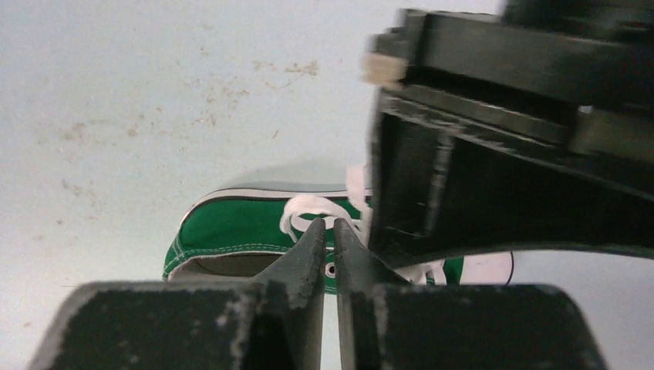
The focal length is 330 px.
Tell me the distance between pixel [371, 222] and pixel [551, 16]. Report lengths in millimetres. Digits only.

88

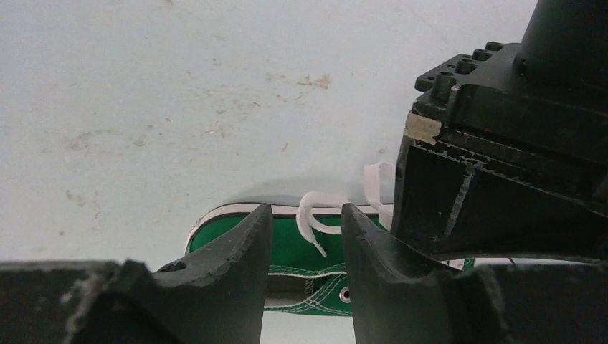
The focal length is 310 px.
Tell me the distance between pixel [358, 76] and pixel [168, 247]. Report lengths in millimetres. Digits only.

192

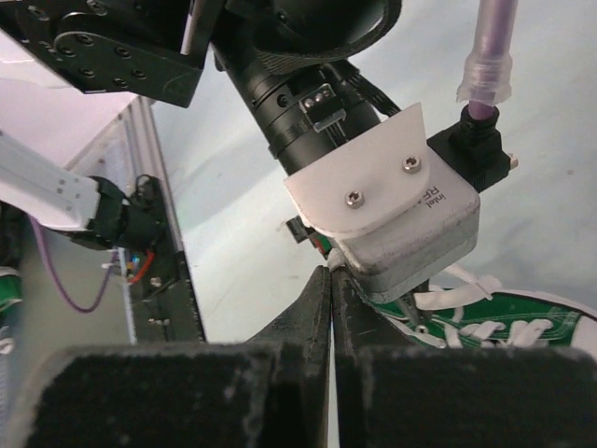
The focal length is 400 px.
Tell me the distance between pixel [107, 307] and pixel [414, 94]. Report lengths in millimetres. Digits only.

564

